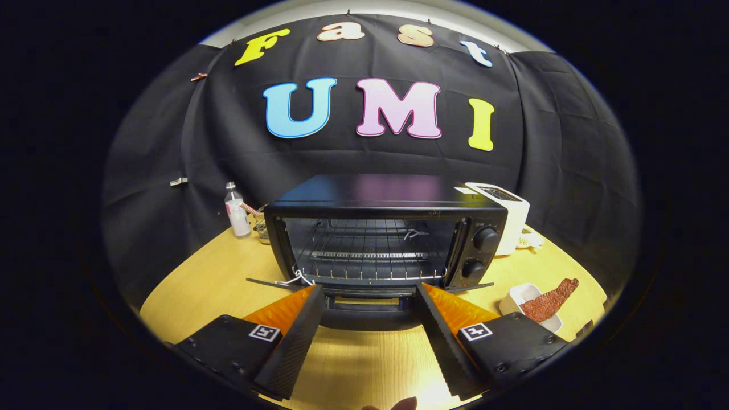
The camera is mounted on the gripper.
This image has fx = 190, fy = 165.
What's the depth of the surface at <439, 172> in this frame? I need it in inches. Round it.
30 inches.
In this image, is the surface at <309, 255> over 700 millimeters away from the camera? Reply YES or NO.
NO.
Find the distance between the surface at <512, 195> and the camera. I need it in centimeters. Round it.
39 centimeters.
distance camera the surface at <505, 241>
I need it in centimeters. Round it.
35 centimeters.
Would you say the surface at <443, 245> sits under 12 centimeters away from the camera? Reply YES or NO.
NO.
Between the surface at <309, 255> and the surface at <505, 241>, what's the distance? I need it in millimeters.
439 millimeters.
